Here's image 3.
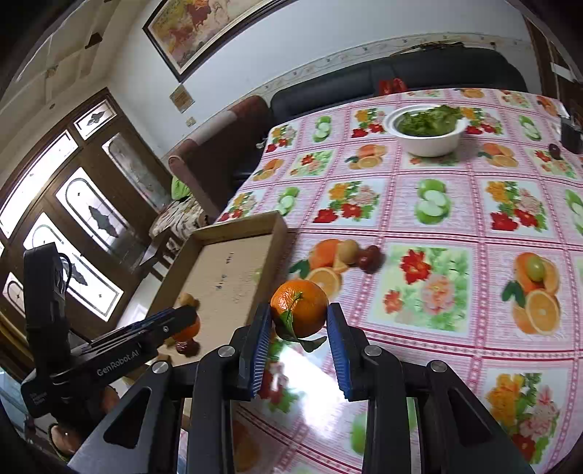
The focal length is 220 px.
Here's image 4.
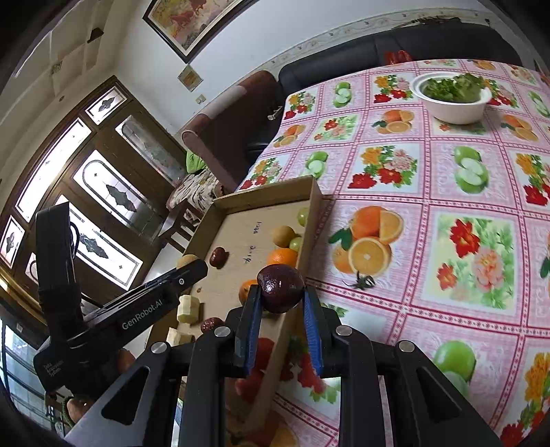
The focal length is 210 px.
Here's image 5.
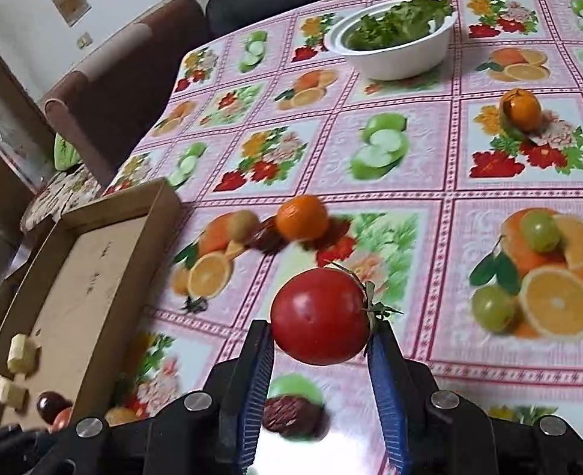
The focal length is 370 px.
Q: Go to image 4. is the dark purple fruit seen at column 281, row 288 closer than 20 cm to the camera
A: yes
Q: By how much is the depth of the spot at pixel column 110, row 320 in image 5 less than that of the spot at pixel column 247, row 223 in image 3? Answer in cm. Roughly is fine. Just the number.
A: 9
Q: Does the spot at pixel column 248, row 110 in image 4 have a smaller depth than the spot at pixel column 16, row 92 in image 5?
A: yes
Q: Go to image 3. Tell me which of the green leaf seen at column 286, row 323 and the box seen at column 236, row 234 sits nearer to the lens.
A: green leaf
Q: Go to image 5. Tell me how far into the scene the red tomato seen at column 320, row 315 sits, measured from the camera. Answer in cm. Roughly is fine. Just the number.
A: 11
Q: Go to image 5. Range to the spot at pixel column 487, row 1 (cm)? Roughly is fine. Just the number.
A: 36
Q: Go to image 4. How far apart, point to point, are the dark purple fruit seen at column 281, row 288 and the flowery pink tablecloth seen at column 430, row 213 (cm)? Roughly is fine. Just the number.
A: 18
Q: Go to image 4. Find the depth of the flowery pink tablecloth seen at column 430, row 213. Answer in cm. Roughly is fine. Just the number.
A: 18
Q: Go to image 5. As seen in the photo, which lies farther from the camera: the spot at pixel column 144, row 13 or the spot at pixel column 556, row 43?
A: spot at pixel column 144, row 13
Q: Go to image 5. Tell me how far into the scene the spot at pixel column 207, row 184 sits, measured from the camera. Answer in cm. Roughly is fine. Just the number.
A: 38
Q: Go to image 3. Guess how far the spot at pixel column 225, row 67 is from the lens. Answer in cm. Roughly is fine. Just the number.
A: 143
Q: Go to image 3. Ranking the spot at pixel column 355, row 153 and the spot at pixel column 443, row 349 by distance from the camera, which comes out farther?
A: spot at pixel column 355, row 153
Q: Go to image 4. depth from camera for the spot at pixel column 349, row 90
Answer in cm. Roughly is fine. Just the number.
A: 38
